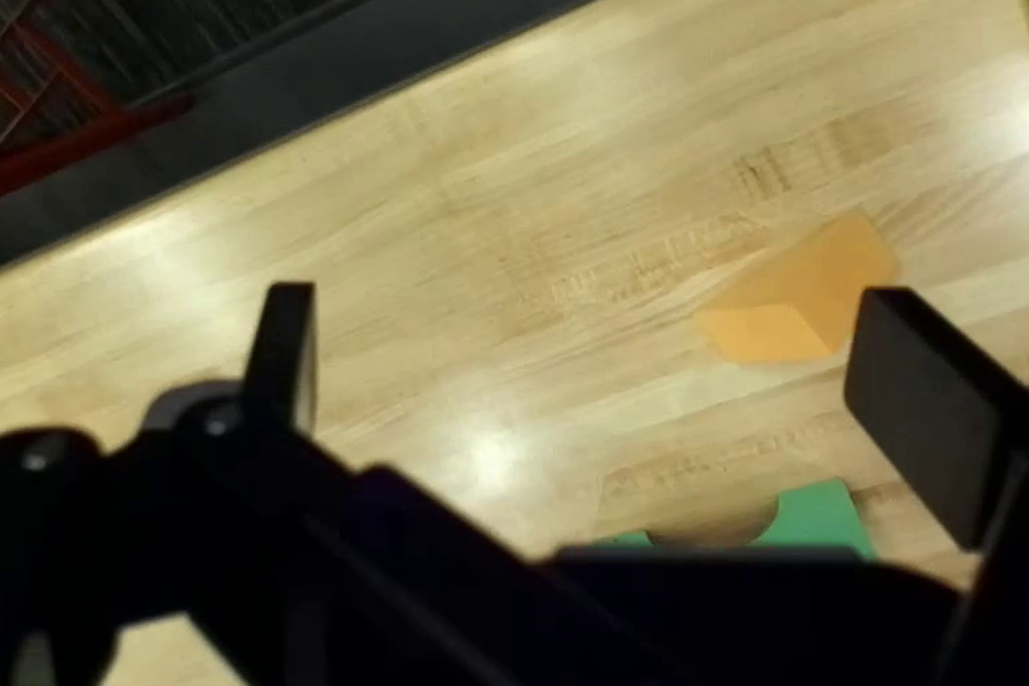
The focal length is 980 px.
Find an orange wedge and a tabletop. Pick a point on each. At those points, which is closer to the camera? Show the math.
Orange wedge: pixel (806, 295), depth ≈ 48.1 cm
Tabletop: pixel (513, 255), depth ≈ 54.8 cm
Compare the depths: 48.1 < 54.8
Answer: orange wedge
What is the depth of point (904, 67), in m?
0.48
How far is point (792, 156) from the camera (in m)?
0.50
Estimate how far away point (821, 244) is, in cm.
50.5
